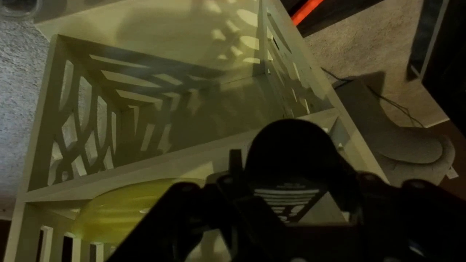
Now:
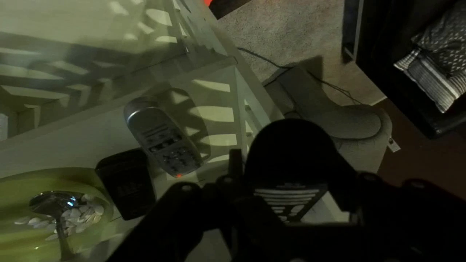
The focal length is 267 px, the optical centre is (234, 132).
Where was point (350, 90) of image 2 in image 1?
[409, 108]
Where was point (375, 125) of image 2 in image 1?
[435, 151]
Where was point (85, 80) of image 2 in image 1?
[178, 90]
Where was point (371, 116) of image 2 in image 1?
[432, 142]
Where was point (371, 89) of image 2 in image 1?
[432, 108]
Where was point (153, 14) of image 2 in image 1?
[245, 40]
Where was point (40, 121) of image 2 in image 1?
[139, 121]
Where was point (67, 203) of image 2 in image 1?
hidden
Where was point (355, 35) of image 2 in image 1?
[425, 54]
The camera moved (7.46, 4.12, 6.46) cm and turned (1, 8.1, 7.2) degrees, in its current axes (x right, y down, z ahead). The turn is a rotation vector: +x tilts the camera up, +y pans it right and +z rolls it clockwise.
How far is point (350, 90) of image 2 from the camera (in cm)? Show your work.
Same point in image 1: (409, 108)
Lens distortion: small
Without the rotation = (409, 108) rotated by (-1, -8.1, -7.2) degrees = (355, 97)
Parallax in y = 97 - 90 = 7 px, too small to triangulate
Estimated depth ~ 208.7 cm
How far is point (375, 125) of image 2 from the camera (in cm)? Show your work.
Same point in image 1: (435, 151)
Lens distortion: small
Without the rotation = (435, 151) rotated by (-1, -8.1, -7.2) degrees = (382, 133)
Parallax in y = 133 - 125 = 8 px, too small to triangulate
Estimated depth ~ 125.0 cm
